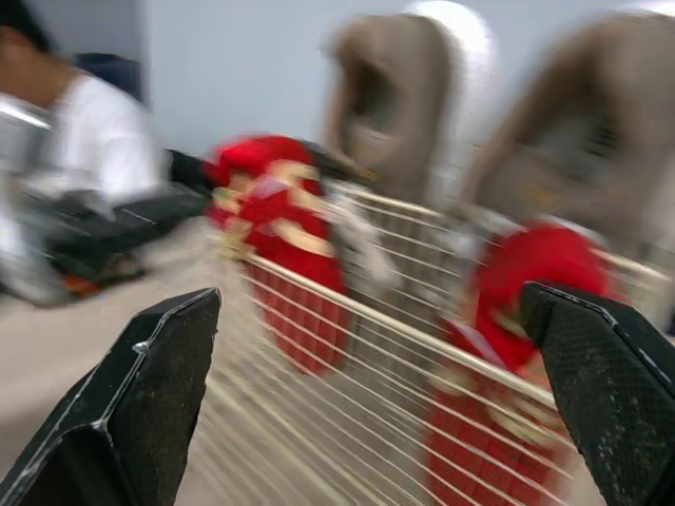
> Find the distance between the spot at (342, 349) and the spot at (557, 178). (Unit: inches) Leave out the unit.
6.3
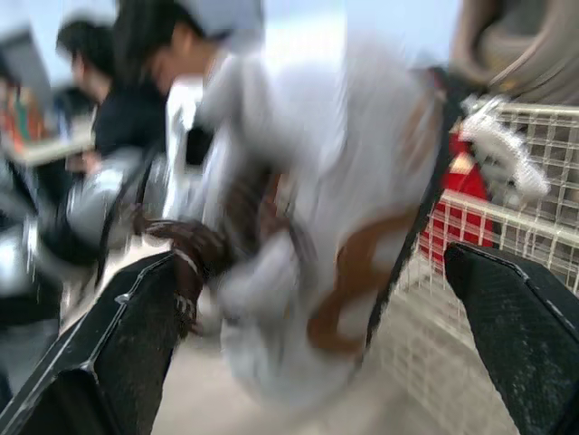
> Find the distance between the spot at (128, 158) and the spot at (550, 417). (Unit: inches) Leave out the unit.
11.7
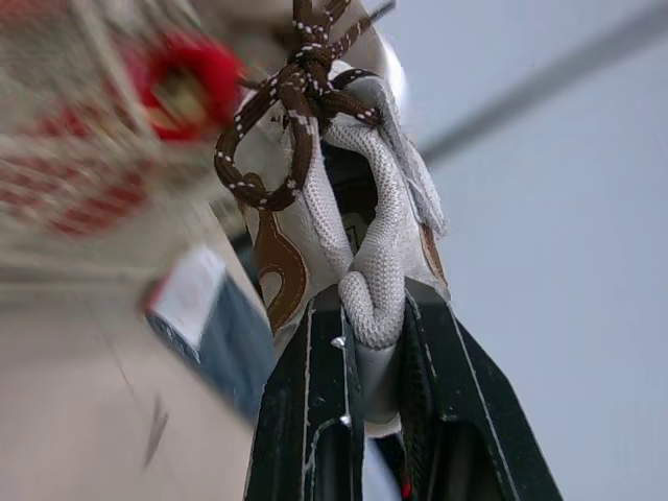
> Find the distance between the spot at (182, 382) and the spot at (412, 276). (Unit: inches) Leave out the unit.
14.5
